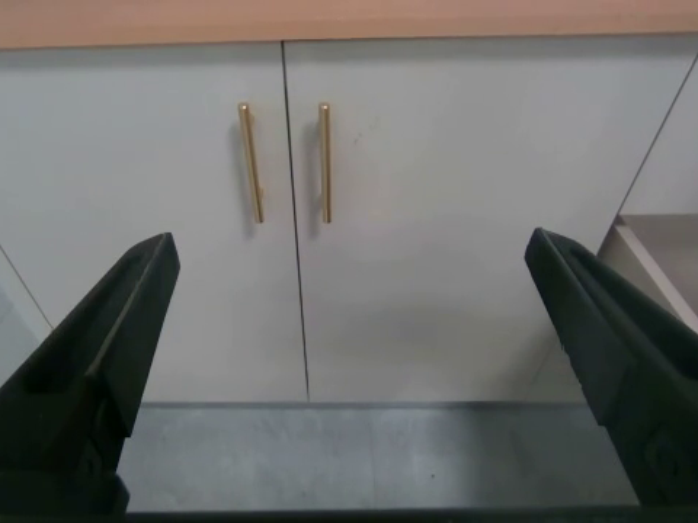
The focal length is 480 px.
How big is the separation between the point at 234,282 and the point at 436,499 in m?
0.573

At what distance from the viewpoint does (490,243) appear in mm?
644

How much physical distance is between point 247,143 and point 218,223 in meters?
0.148

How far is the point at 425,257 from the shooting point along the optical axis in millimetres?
657

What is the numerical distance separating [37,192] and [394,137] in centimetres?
42.8

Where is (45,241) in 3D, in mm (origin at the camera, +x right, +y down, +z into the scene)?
(-398, -26, 594)

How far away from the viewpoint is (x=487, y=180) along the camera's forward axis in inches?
22.63

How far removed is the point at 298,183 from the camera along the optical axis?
56.1 cm

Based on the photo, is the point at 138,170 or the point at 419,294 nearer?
the point at 138,170

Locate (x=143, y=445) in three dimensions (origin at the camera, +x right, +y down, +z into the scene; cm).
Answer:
(-42.4, 38.0, 94.0)

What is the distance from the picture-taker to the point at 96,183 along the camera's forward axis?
0.540 meters

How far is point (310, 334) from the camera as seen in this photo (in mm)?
763

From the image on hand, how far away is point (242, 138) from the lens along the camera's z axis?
515 mm

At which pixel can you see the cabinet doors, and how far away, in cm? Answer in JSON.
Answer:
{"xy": [147, 189], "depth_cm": 55.1}

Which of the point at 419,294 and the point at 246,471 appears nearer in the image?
the point at 419,294

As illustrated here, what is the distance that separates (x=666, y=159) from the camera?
570mm

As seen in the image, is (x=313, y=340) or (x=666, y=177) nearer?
(x=666, y=177)

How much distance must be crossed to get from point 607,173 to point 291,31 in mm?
402
